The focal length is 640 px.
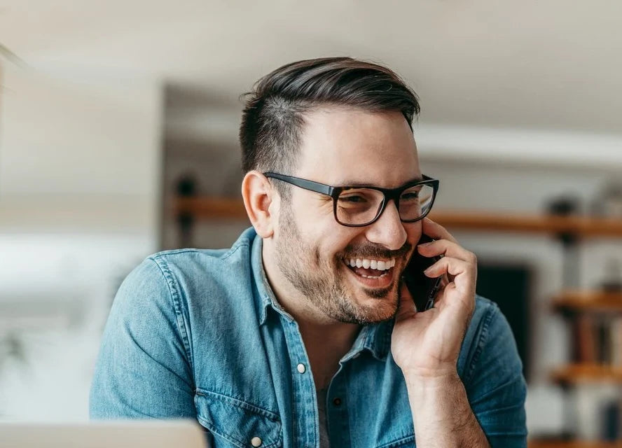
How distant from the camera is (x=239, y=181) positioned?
37.8 inches

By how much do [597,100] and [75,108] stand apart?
3.91 feet

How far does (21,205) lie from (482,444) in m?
0.95

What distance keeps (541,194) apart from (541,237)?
0.76ft

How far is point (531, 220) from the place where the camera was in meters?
2.92

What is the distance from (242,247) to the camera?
88 cm

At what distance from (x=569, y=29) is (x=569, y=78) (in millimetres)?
189

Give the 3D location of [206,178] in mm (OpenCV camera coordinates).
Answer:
(-266, -115, 1623)

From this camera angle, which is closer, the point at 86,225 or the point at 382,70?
the point at 382,70

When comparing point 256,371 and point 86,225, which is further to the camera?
point 86,225

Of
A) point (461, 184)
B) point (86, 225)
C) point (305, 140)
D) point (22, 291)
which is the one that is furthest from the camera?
point (461, 184)

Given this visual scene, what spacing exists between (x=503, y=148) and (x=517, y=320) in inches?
44.2

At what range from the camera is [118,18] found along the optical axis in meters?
1.21

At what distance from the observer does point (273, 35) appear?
1.23 meters

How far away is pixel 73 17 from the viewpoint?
3.79ft

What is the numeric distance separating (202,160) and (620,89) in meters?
1.02

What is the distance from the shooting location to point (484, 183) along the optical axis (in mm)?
2895

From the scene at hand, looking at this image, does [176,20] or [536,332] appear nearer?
[176,20]

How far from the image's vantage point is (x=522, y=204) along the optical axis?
2.97 m

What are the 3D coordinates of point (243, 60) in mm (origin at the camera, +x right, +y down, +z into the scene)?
(-123, -297, 1163)

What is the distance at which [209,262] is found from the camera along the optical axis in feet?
2.77

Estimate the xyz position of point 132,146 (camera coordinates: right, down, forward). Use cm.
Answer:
(-38, -16, 136)

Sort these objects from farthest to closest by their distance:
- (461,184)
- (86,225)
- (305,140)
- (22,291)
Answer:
(461,184), (86,225), (22,291), (305,140)
